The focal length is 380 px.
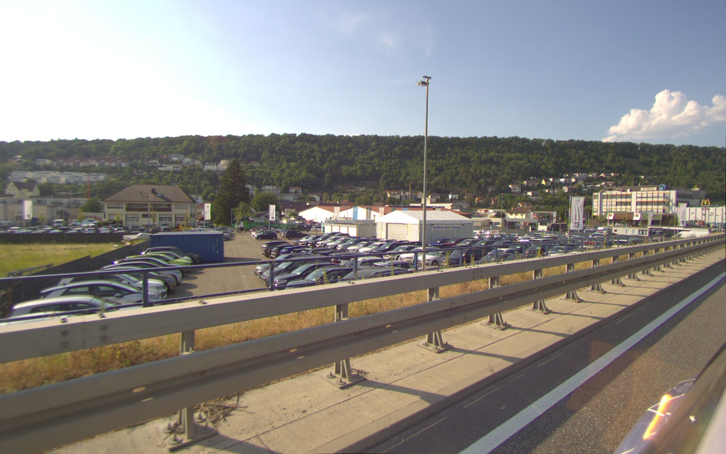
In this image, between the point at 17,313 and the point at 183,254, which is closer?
the point at 17,313

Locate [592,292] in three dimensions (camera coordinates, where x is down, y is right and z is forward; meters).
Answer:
(1.30, 4.52, 7.24)

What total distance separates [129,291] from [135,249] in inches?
796

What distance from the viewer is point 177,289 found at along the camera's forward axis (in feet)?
68.9

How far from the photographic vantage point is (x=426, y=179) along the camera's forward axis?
1723 centimetres

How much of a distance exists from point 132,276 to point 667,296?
74.0ft

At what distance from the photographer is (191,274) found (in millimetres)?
26688

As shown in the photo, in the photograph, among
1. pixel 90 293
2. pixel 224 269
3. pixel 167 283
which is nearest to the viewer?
pixel 90 293

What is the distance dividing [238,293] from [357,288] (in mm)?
7698

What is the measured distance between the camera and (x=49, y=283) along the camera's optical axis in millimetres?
16964

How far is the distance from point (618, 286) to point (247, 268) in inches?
1013

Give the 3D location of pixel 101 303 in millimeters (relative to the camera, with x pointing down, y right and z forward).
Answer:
(2600, -8560, 12496)

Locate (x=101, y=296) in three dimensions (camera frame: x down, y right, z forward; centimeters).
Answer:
(270, -979, 1431)

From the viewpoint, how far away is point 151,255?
25.9 m

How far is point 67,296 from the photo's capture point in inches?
491

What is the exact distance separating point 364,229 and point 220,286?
1740 inches

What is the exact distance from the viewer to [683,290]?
809 centimetres

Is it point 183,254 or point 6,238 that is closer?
point 183,254

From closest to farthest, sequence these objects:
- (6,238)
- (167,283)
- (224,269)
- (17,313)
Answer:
1. (17,313)
2. (167,283)
3. (224,269)
4. (6,238)

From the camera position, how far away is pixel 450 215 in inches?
2290

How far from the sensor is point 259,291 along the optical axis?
794 inches

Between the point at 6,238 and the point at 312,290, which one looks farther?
the point at 6,238

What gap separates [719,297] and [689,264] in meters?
6.14
